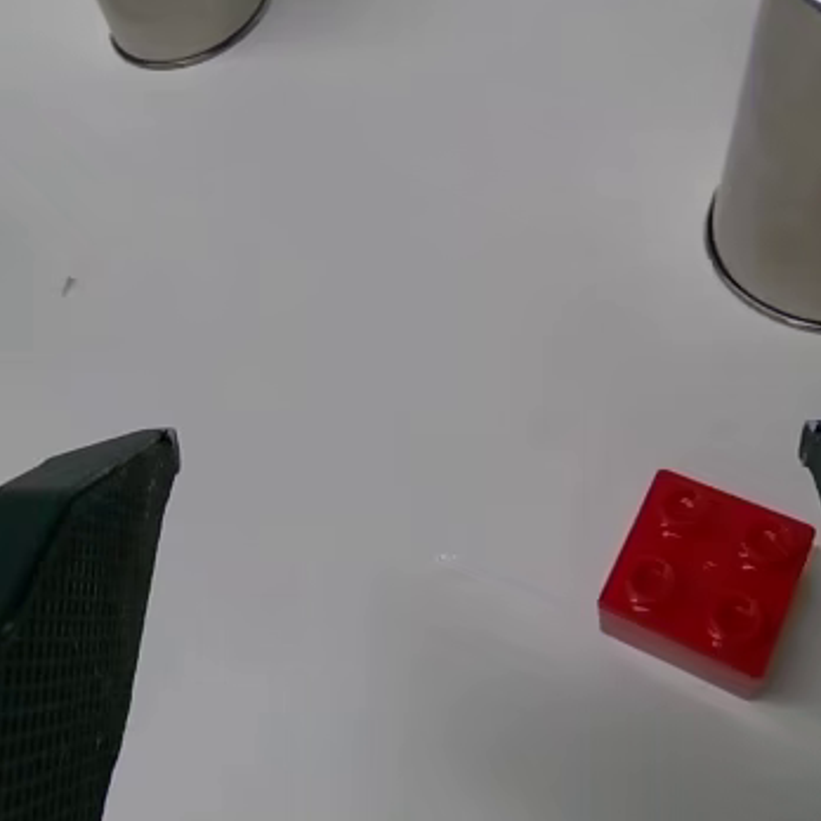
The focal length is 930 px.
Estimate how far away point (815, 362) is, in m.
0.210
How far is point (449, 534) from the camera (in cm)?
20.1
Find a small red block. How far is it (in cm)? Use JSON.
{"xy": [711, 576], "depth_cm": 17.0}
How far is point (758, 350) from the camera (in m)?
0.214
